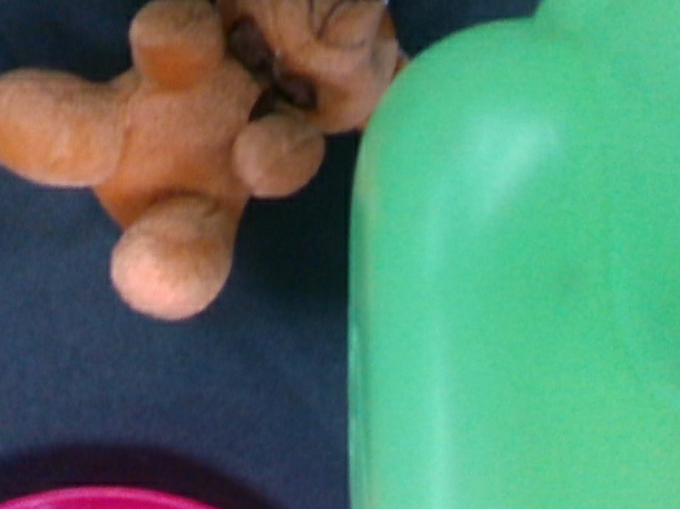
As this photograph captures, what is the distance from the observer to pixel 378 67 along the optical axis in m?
0.226

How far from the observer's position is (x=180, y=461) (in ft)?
0.855

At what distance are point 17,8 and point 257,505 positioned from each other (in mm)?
182

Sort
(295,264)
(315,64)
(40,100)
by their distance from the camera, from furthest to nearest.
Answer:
(295,264), (315,64), (40,100)

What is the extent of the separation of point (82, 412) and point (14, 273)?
0.167 feet

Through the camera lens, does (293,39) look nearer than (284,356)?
Yes

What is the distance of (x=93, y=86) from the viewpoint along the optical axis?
0.208m

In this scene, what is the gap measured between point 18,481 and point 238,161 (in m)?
0.136

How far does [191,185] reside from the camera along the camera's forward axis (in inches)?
8.67

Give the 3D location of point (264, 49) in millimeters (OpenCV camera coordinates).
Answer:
(-20, -55, 213)

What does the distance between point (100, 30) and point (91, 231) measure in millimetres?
66

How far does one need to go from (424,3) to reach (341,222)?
0.077m

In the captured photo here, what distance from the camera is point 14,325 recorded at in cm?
26.3

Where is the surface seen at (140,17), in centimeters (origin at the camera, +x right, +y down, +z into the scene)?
(-5.0, -6.0, 20.0)

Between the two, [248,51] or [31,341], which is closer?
[248,51]

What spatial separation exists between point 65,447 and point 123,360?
1.34 inches

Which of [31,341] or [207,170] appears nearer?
[207,170]

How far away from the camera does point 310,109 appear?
218 millimetres

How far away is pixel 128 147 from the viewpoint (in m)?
0.218

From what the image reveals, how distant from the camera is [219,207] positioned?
22.2 centimetres

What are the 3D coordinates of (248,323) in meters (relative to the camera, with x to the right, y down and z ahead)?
(-0.030, 0.023, 0.260)

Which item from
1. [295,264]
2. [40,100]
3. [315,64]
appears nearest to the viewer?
[40,100]

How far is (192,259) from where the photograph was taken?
0.197 meters
